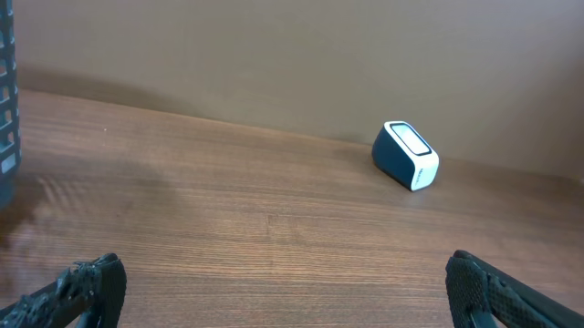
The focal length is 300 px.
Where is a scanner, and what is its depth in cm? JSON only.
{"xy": [407, 156], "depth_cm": 52.7}
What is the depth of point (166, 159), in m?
0.440
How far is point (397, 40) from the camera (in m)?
0.570
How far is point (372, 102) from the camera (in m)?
0.634
